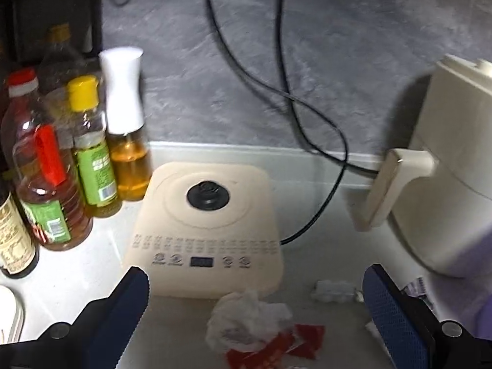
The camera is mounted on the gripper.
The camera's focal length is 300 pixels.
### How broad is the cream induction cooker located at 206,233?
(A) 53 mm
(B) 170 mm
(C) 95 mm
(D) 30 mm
(B)

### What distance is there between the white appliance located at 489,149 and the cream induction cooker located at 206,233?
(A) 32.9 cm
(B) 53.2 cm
(A)

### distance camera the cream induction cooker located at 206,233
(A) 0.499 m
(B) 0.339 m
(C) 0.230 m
(B)

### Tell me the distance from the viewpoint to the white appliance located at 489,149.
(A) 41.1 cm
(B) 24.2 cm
(B)

